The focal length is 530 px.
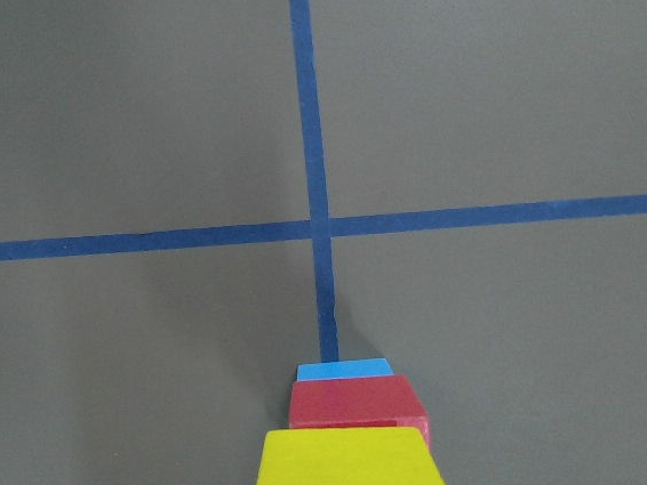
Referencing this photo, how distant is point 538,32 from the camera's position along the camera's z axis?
0.908ft

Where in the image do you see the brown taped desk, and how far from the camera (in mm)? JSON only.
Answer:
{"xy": [118, 112], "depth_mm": 276}

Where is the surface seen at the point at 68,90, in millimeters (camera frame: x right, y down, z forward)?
(-133, -79, 275)

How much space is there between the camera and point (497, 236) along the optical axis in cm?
28.4

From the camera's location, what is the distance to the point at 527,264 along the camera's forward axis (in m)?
0.285

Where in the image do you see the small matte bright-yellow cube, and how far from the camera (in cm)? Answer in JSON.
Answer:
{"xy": [356, 478], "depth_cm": 14.8}

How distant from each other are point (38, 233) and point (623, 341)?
320 millimetres

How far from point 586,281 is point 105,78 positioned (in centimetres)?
27.6

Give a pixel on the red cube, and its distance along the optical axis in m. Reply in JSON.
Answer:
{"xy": [358, 402], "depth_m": 0.221}

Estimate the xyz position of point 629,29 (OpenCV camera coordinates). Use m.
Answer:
(0.157, -0.110, 0.277)

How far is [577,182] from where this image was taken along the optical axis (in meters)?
0.282

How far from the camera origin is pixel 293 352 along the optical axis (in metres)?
0.287

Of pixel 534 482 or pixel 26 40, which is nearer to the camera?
pixel 26 40

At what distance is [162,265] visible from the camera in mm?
282

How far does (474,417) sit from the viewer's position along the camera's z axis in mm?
291

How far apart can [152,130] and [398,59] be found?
13.3cm

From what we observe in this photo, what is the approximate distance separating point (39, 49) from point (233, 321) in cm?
17.4

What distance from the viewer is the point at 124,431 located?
288mm
